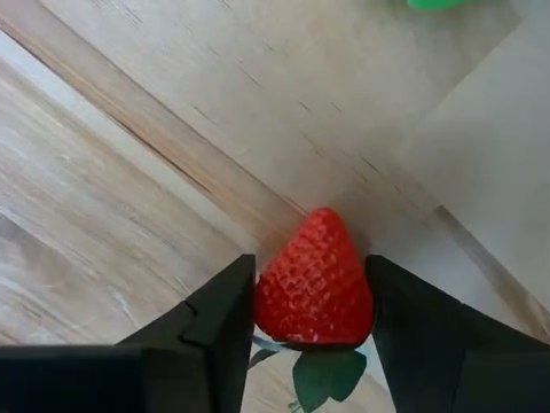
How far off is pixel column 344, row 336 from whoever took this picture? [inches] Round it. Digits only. 3
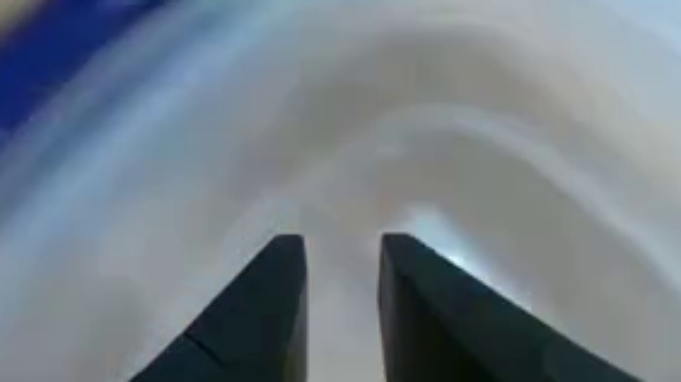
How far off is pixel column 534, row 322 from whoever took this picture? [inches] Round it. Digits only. 3
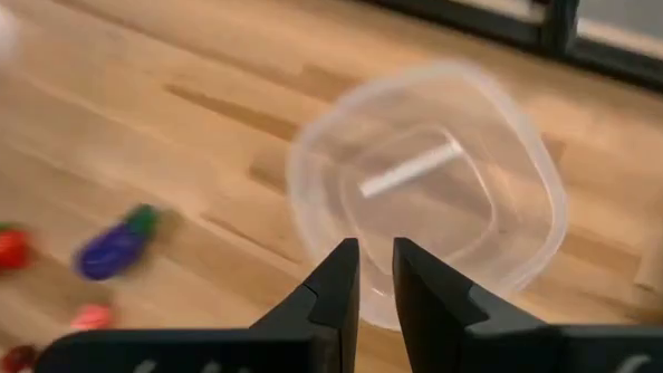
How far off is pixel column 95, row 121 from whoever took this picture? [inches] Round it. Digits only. 14
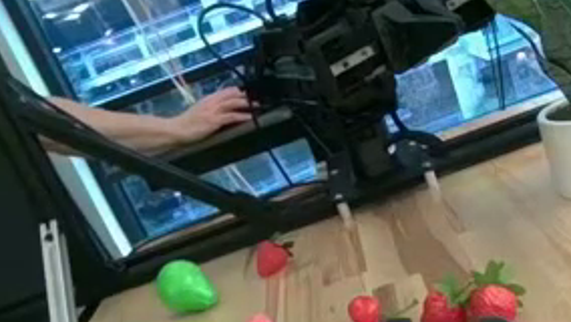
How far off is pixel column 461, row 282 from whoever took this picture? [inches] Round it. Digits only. 20
